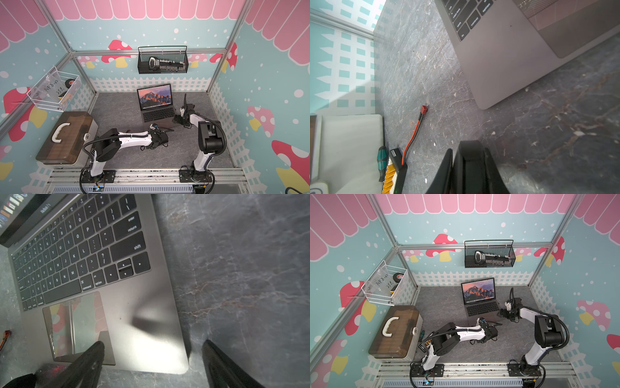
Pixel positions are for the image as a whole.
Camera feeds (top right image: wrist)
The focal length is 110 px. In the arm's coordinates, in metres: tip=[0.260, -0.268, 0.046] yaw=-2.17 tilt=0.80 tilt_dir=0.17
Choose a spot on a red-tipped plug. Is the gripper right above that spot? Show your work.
Red-tipped plug: at (424, 108)
Spot straight below the gripper: (487, 141)
Offset right in the image ≈ -0.123 m
Offset up in the image ≈ 0.032 m
Image right, in the arm's axes = (cos(yaw), sin(yaw)) = (cos(-2.17), sin(-2.17)) = (-0.564, -0.826)
Image up, in the arm's axes = (-sin(yaw), cos(yaw)) = (0.826, -0.564)
Move = offset right × image right + offset up × image up = -0.123 × (-0.564, -0.826) + 0.032 × (0.826, -0.564) = (0.096, 0.084) m
Target = tip + move = (0.260, -0.268) + (0.096, 0.084) = (0.356, -0.184) m
Length of the move = √(0.096² + 0.084²) = 0.128 m
Lined up (within 0.02 m)? 0.128 ≥ 0.02, so no
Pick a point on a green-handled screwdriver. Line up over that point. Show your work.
Green-handled screwdriver: at (382, 157)
Spot straight below the gripper: (487, 141)
Offset right in the image ≈ -0.316 m
Offset up in the image ≈ -0.101 m
Image right, in the arm's axes = (cos(yaw), sin(yaw)) = (cos(-2.17), sin(-2.17)) = (-0.564, -0.826)
Image up, in the arm's axes = (-sin(yaw), cos(yaw)) = (0.826, -0.564)
Move = offset right × image right + offset up × image up = -0.316 × (-0.564, -0.826) + (-0.101) × (0.826, -0.564) = (0.095, 0.318) m
Target = tip + move = (0.260, -0.268) + (0.095, 0.318) = (0.355, 0.050) m
Length of the move = √(0.095² + 0.318²) = 0.332 m
Lined up before the move (within 0.02 m)? 0.332 ≥ 0.02, so no
